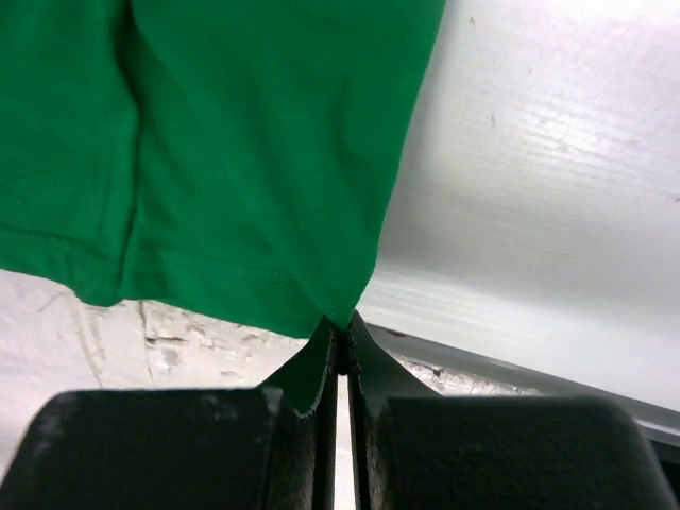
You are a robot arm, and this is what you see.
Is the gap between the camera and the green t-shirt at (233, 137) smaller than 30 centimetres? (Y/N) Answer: Y
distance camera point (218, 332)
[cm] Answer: About 21.6 centimetres.
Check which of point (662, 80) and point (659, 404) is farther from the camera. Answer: Point (659, 404) is farther.
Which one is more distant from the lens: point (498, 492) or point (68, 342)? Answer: It's point (68, 342).
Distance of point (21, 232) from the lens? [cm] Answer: The camera is 18.8 centimetres from point (21, 232).
